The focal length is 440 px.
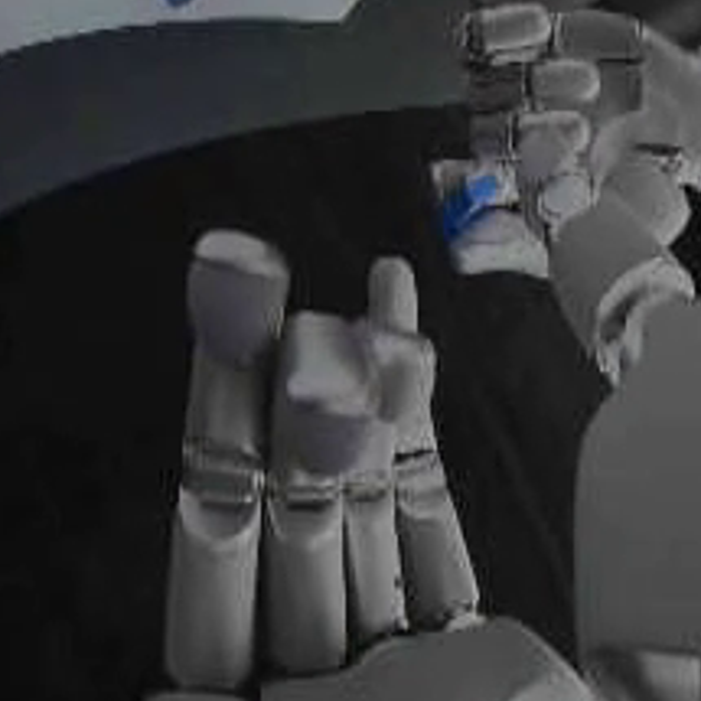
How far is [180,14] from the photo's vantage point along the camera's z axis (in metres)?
0.230

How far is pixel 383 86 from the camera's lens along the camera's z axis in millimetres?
513

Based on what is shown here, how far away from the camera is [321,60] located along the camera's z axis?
38.3cm

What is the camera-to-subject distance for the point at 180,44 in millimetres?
259

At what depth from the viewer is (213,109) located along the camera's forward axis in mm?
357

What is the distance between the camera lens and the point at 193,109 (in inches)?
13.30

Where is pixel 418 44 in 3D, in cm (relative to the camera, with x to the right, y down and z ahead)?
(6.3, -28.1, 45.6)

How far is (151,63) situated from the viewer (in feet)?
0.848

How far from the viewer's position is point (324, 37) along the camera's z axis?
35.0cm

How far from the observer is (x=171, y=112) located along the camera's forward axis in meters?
0.322
